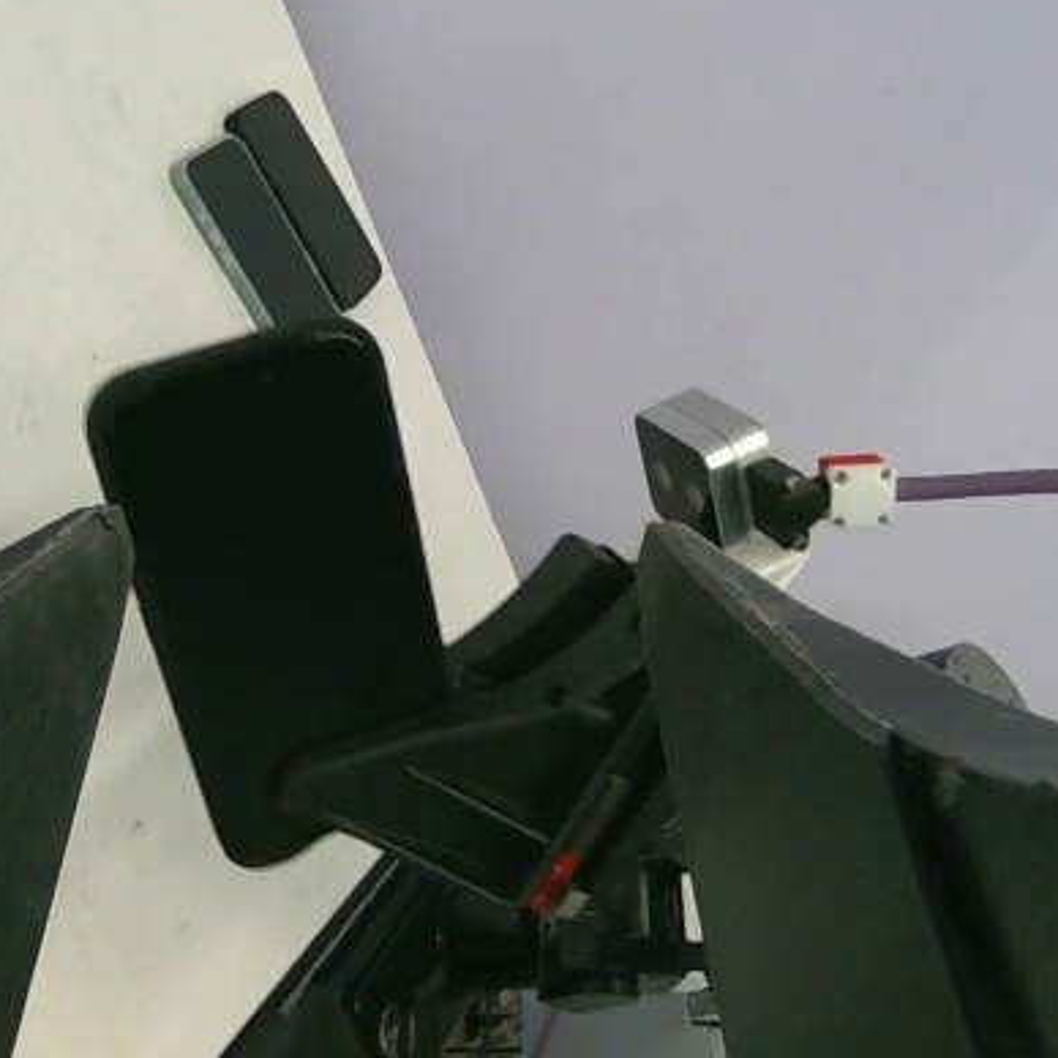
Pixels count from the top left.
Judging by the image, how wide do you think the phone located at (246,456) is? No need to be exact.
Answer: 7 cm
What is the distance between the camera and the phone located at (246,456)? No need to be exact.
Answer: 26 cm
